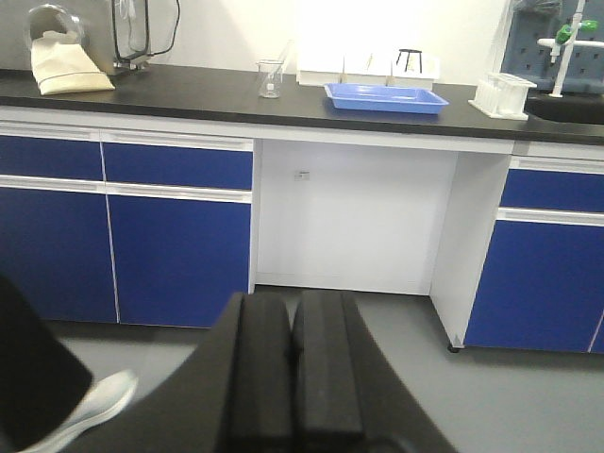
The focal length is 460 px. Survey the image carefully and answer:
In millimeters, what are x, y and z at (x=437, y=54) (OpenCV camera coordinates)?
(560, -585, 1785)

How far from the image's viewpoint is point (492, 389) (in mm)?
1384

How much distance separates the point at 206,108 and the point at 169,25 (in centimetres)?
78.3

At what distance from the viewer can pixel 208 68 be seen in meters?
1.809

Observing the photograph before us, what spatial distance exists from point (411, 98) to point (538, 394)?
95.4 centimetres

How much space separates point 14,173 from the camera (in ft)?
4.068

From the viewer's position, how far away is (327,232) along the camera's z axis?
1687mm

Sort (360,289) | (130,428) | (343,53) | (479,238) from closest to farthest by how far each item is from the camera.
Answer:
(130,428) < (479,238) < (343,53) < (360,289)

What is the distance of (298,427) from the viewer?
0.071m

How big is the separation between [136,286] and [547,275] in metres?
1.176

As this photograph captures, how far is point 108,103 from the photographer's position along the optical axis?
114.9cm

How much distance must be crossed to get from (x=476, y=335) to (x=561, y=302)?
0.839 ft

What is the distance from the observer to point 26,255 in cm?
133.0

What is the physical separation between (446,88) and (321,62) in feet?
1.540

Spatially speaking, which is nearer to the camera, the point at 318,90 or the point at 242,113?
the point at 242,113

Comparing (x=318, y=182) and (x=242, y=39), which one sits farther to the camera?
(x=242, y=39)

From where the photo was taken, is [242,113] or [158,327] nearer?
[242,113]

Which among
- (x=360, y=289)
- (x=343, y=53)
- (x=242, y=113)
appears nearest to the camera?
(x=242, y=113)

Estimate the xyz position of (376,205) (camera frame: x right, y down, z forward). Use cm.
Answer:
(30.1, -0.8, 163.9)

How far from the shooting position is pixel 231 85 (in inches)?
59.08

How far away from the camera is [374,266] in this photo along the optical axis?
5.701 feet

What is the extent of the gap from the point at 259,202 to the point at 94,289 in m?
0.561

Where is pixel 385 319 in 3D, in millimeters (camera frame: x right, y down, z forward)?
(338, 398, 1664)
